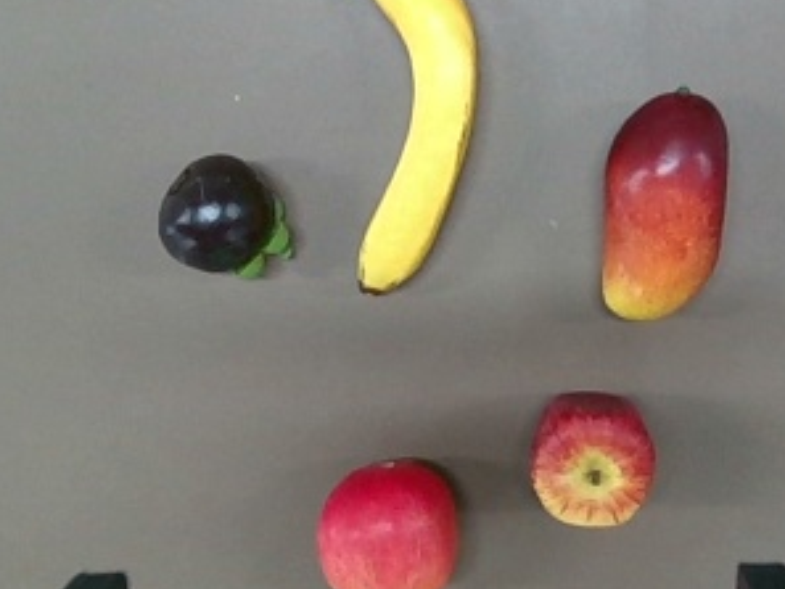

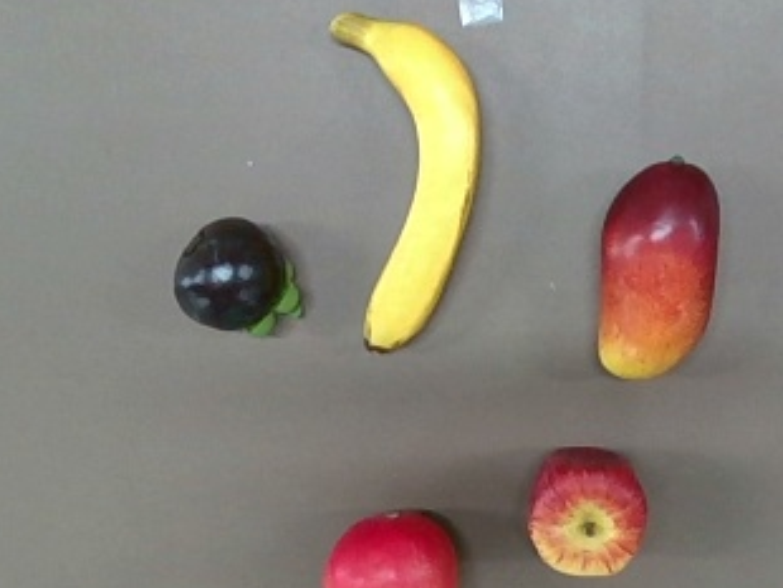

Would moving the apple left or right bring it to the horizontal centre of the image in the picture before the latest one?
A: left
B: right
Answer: A
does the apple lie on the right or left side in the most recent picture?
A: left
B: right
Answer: B
